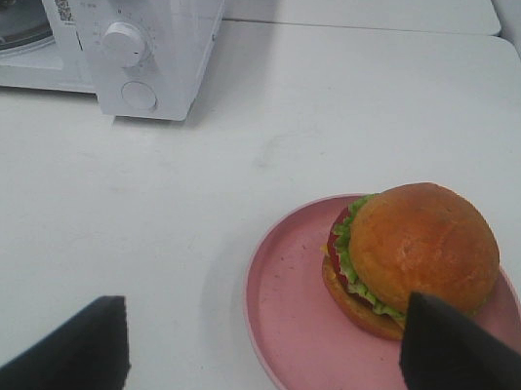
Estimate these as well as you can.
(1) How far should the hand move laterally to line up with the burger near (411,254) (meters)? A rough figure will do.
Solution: right by 0.10 m
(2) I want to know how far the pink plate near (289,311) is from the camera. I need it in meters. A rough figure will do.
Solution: 0.38 m
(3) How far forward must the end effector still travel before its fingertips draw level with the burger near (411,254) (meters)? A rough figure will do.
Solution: 0.18 m
